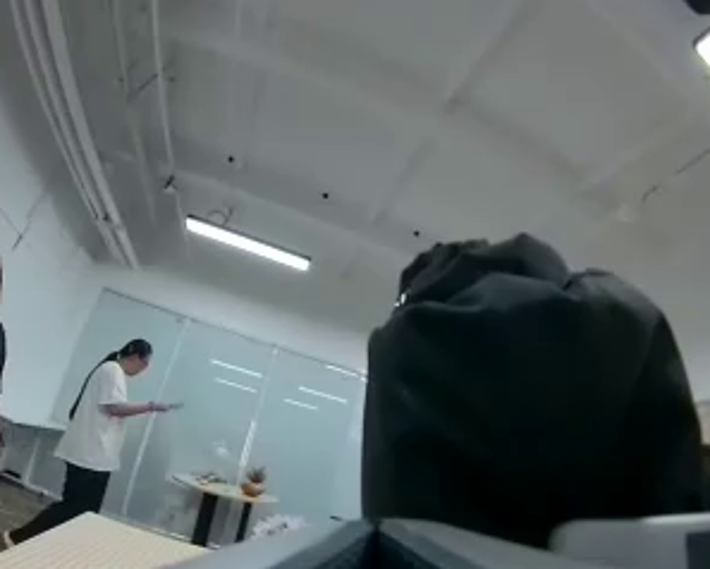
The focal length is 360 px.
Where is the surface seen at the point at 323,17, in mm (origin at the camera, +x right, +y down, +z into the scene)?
(-211, -1806, 2211)

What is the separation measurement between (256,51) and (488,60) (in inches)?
61.47

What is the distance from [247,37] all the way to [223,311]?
8.826 feet

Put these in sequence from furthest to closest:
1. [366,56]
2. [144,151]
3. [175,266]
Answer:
[175,266] > [144,151] > [366,56]

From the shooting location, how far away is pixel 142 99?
9.516ft

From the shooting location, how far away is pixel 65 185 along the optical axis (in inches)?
110.98

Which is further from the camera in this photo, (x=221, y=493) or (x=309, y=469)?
(x=309, y=469)

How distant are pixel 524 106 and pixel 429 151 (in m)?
0.85

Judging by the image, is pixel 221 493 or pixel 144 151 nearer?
pixel 221 493

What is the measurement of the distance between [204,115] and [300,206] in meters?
1.23

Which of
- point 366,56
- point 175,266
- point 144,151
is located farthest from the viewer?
point 175,266

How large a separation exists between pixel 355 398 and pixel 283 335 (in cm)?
108.8

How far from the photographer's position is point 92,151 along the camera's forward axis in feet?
7.42

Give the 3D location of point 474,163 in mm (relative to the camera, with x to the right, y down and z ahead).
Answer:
(1006, -1048, 2981)

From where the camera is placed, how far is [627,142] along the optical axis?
2.38 meters

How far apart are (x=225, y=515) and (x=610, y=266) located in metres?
4.81

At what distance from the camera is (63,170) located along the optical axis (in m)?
2.73

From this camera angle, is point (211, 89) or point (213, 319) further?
point (213, 319)

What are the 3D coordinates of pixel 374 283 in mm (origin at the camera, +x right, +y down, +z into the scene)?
(247, -20, 4667)

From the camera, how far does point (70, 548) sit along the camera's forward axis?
579 mm

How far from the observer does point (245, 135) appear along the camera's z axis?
3.21 m

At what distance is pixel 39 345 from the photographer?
9.163 feet

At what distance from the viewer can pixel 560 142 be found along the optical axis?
2.59 m
